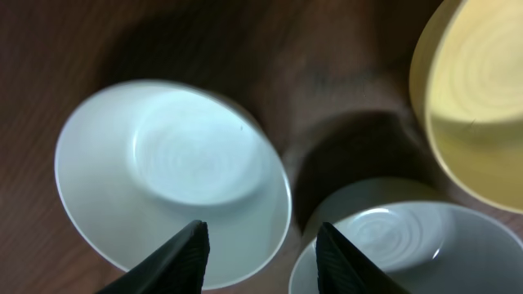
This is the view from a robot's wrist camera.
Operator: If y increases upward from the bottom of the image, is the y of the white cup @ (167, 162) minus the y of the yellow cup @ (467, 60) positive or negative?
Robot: Negative.
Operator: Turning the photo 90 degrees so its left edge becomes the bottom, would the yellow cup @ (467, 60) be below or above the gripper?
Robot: Above.
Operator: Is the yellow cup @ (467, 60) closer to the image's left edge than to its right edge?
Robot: No.
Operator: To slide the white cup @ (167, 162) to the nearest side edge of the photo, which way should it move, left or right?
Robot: Left.
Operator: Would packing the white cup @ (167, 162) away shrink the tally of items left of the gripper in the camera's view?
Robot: Yes.
